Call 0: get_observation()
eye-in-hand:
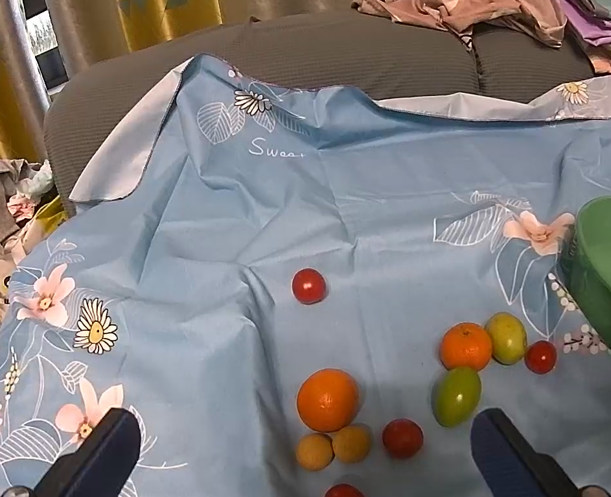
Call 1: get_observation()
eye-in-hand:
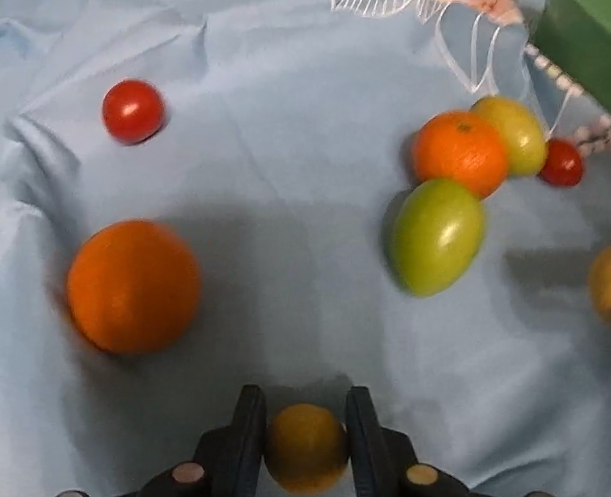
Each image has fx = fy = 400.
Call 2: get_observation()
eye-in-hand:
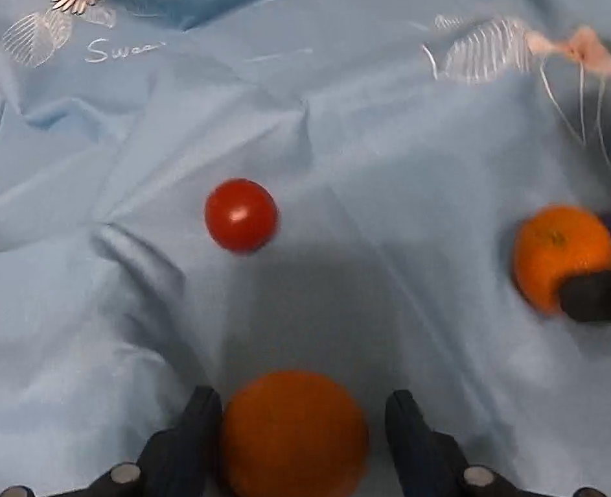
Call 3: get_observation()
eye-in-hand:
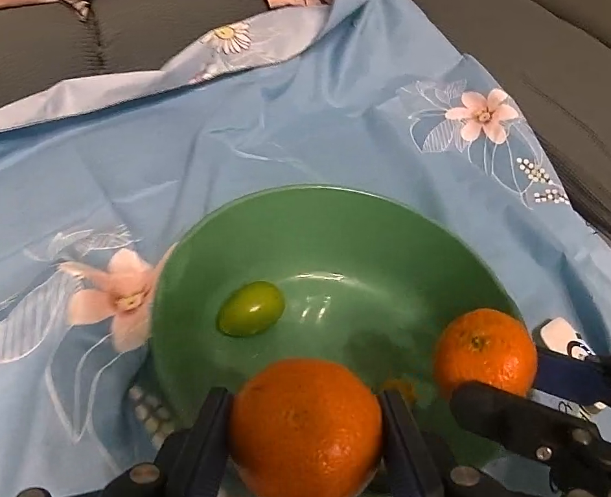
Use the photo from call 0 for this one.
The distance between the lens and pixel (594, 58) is 58.7 cm.
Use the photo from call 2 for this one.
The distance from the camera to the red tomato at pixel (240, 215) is 16.1 cm.
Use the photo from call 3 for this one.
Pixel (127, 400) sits 18.7 cm from the camera.
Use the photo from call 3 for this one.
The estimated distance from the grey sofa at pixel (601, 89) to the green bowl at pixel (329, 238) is 64.8 cm.
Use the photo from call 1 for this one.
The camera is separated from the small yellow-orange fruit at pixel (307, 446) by 9.6 cm.
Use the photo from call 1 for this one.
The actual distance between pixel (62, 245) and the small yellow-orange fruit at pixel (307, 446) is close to 11.1 cm.
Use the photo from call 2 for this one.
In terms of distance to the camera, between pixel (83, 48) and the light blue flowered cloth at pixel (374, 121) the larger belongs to pixel (83, 48).
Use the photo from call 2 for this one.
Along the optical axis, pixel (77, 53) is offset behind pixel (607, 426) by 21.4 cm.
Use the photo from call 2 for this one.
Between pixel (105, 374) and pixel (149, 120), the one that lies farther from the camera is pixel (149, 120).
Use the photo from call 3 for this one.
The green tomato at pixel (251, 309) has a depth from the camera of 25.2 cm.
